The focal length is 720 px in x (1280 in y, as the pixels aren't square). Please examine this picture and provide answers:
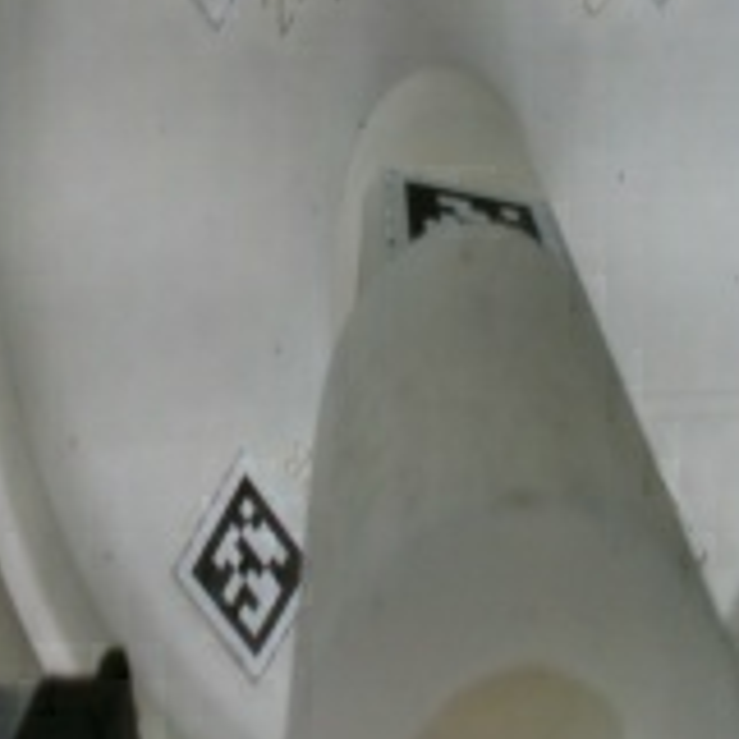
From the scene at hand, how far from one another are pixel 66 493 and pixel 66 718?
9.9 centimetres

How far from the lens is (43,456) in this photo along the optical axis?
0.544 ft

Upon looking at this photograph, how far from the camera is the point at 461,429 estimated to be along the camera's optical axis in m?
0.064

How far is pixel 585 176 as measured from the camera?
151mm

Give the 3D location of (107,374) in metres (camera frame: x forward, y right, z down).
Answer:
(0.164, -0.058, 0.001)

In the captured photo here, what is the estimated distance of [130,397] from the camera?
165mm

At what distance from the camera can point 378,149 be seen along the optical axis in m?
0.140

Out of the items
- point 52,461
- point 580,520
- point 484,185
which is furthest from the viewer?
point 52,461

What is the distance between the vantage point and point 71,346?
0.530ft

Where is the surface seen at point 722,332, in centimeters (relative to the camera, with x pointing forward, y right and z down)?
(15.6, 7.7, -0.5)

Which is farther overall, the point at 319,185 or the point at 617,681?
the point at 319,185

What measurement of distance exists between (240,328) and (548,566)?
0.112 m

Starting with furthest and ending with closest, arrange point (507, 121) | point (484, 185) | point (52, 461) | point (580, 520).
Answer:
point (52, 461) > point (507, 121) > point (484, 185) > point (580, 520)

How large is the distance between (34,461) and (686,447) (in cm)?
14.6

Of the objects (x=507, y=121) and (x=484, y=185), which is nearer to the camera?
(x=484, y=185)

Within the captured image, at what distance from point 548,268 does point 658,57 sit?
7.5cm

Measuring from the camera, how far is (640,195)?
151 millimetres

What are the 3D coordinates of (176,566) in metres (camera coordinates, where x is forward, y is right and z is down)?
(0.174, -0.046, 0.026)

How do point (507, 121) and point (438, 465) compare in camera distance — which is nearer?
point (438, 465)

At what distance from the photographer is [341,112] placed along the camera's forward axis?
14.9 centimetres

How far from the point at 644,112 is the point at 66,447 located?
13.2 cm

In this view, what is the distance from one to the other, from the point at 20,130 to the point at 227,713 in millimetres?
90

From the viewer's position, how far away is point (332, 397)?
0.088 meters
